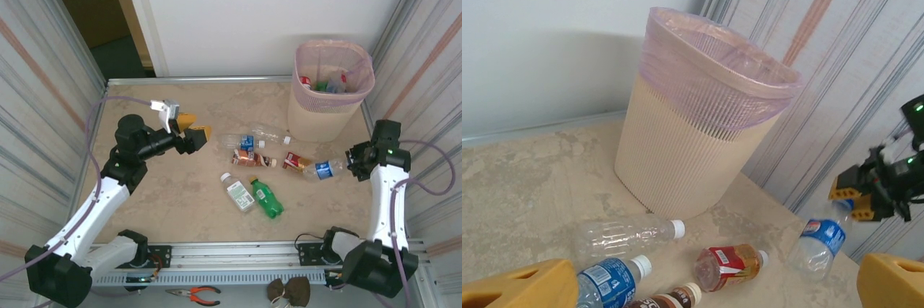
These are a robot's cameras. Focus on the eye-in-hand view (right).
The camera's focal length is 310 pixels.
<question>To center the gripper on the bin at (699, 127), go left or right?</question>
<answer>left</answer>
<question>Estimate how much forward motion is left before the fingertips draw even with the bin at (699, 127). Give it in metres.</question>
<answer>0.362</answer>
